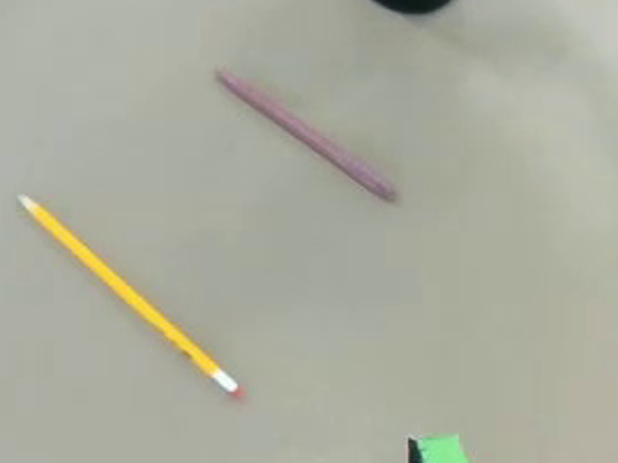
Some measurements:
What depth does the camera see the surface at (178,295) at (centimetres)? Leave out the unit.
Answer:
49.2
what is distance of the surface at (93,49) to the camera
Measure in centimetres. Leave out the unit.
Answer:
54.2
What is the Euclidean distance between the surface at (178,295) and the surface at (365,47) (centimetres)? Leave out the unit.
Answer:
21.4
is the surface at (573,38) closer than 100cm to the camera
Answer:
yep
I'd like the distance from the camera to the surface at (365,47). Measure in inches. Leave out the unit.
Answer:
22.2
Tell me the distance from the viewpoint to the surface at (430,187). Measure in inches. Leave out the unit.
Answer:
21.1
